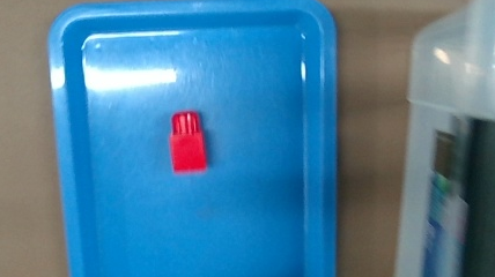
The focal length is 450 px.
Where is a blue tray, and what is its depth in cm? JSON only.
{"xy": [219, 253], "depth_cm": 47.1}
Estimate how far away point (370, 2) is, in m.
0.427
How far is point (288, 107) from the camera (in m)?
0.445
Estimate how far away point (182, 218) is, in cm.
46.5
